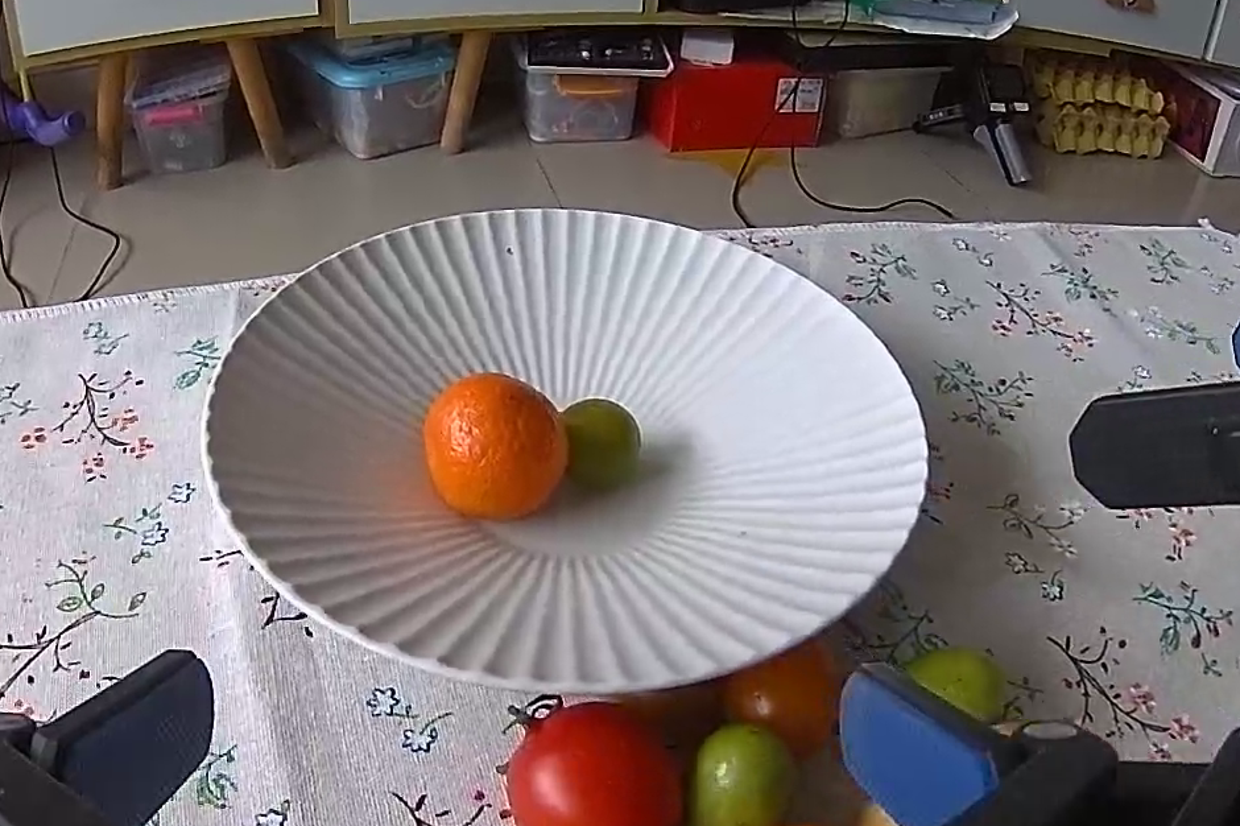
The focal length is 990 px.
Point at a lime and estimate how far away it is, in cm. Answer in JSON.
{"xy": [604, 433], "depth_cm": 28.4}
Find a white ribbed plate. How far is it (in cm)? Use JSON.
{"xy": [772, 498], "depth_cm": 27.3}
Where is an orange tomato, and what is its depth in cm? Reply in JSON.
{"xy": [788, 694], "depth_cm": 22.1}
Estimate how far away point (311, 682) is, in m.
0.246
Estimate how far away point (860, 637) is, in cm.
26.0
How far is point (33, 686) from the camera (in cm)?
23.8
